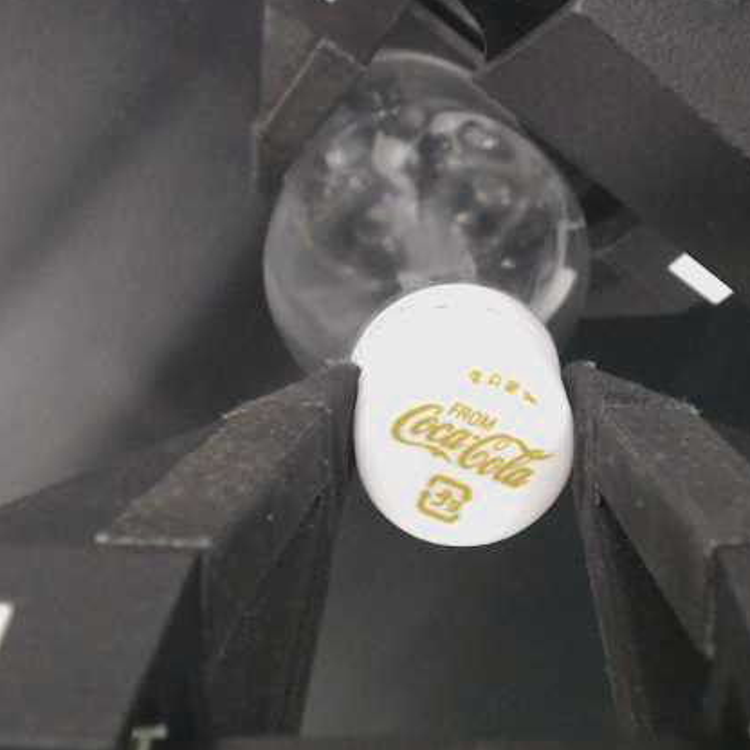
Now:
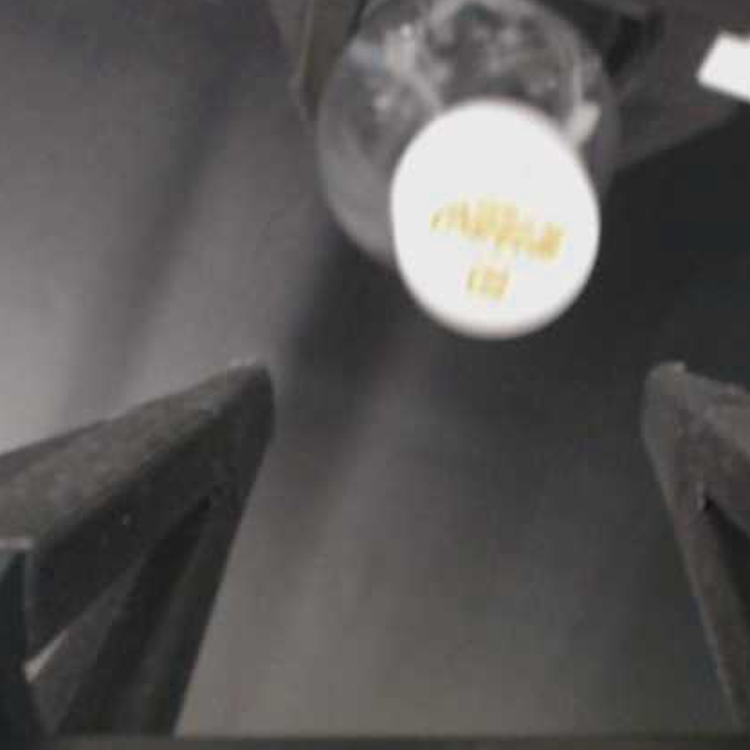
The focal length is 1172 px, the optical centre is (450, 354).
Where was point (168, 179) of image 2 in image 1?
[77, 165]
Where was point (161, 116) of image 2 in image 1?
[90, 98]
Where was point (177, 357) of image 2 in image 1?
[28, 351]
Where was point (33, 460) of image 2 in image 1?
on the gripper
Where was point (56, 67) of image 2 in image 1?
out of view
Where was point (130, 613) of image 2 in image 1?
on the gripper
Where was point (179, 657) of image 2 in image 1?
on the gripper
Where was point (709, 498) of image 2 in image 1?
on the gripper
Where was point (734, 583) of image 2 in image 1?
on the gripper
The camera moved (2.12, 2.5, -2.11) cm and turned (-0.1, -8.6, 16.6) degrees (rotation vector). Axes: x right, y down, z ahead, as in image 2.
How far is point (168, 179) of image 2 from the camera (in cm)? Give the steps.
Match in image 1: (77, 165)
Lens distortion: small
With the camera's turn undone = (77, 165) rotated by (0.1, 8.6, -16.6) degrees = (224, 256)
Parallax in y = 256 - 179 = 77 px
Pixels from centre = 256 - 354 = -98 px
Depth = (focal length * move down - pixels from centre * move ahead) / parallax = (1172 * 2.5 - (-98) * (-2.11)) / 77 = (2930 - 206.78) / 77 = 2723.22 / 77 = 35.4 cm
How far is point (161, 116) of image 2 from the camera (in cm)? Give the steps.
Match in image 1: (90, 98)
Lens distortion: small
With the camera's turn undone = (90, 98) rotated by (0.1, 8.6, -16.6) degrees = (218, 190)
Parallax in y = 190 - 116 = 74 px
Pixels from centre = 190 - 354 = -164 px
Depth = (focal length * move down - pixels from centre * move ahead) / parallax = (1172 * 2.5 - (-164) * (-2.11)) / 74 = (2930 - 346.04) / 74 = 2583.96 / 74 = 34.9 cm
